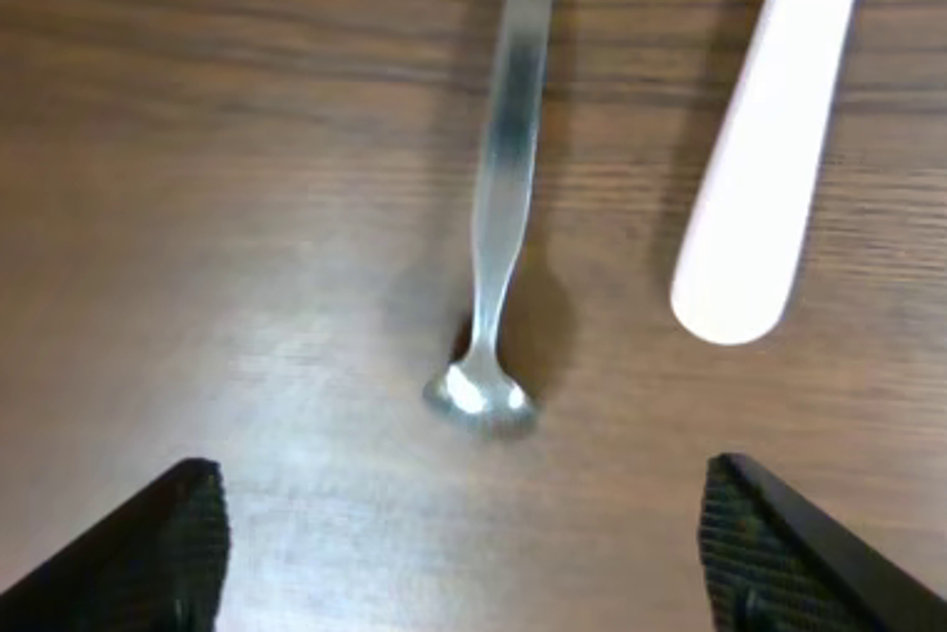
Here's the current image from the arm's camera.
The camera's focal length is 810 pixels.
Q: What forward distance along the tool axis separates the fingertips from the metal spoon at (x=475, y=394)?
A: approximately 8.7 cm
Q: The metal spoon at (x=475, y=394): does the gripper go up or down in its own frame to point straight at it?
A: down
